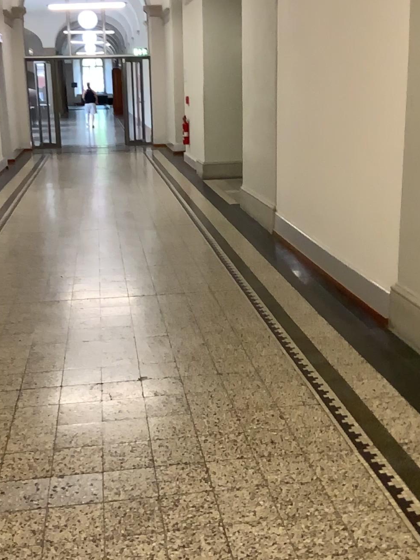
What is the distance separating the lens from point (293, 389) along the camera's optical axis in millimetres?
3384

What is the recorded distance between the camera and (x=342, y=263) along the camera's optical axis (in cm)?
494

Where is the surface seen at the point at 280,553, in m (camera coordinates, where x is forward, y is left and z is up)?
(2.25, -0.22, -0.86)

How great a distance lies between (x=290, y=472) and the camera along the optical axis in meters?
2.68

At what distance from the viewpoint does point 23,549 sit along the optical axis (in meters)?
2.26

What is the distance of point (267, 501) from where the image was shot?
2.51m

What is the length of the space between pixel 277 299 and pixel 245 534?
255cm

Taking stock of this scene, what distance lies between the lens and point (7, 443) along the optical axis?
9.49ft

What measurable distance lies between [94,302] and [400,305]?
2010 millimetres

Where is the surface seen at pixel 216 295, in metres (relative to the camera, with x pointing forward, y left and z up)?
(4.82, -0.05, -0.11)

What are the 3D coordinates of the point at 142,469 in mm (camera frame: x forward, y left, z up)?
(2714, 264, -736)

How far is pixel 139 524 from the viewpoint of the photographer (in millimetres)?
2393

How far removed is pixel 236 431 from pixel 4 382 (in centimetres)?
125

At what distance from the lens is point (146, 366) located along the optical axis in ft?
12.0

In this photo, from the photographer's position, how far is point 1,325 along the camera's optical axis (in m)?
4.28
